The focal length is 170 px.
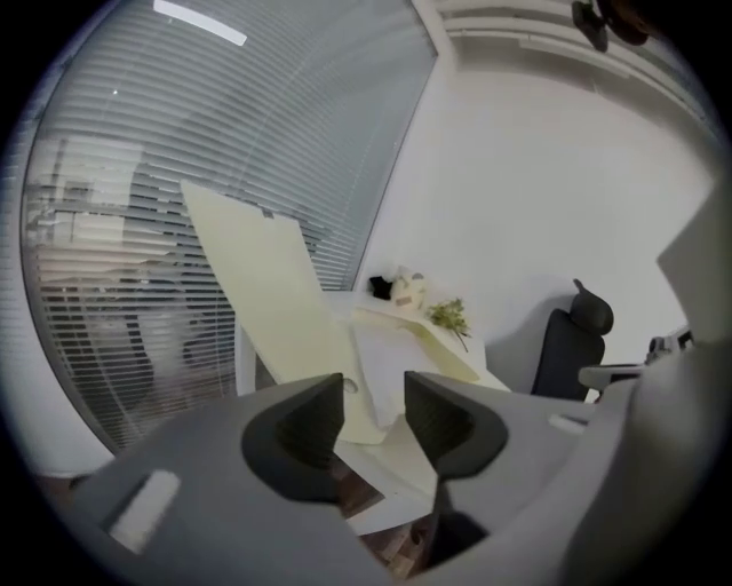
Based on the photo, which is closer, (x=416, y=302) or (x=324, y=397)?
(x=324, y=397)

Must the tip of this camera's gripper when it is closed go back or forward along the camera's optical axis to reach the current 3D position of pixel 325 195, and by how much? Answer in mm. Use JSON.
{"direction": "forward", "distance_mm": 411}

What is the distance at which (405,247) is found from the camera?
92.3cm

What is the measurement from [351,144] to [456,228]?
0.61 metres

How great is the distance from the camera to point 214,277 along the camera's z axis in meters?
0.36

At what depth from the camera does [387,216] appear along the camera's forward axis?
29.59 inches

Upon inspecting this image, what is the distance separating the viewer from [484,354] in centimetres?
52.8

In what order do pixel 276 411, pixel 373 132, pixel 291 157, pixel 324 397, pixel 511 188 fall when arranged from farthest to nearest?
pixel 511 188
pixel 373 132
pixel 291 157
pixel 324 397
pixel 276 411

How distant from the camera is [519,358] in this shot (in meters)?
0.62

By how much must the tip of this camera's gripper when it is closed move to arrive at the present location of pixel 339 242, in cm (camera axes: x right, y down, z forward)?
(-11.8, -24.4, 53.7)

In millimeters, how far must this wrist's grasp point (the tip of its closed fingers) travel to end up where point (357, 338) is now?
254

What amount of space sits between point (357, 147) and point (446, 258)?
25.01 inches

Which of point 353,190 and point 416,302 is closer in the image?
point 353,190

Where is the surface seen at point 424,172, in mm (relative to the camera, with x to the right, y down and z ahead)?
(326, -678, 841)

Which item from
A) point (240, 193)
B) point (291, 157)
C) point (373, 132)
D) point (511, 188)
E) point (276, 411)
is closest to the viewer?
point (276, 411)

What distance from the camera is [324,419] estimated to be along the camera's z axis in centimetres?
7.0

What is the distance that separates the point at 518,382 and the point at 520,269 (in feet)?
1.76

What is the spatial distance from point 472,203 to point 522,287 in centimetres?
47.0

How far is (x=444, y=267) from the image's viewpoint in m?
0.82

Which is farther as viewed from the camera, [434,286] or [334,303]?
[434,286]

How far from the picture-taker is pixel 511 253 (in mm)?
645

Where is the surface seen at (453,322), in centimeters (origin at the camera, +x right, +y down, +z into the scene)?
(36.9, 13.4, 69.0)

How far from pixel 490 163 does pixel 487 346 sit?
93.1 centimetres

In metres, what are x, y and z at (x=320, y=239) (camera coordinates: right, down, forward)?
(-0.165, -0.181, 0.581)

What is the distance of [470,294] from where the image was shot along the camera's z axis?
0.75 m

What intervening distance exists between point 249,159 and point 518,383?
1.30 metres

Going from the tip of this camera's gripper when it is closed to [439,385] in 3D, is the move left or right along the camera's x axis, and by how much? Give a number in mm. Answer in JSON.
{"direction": "right", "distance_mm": 25}
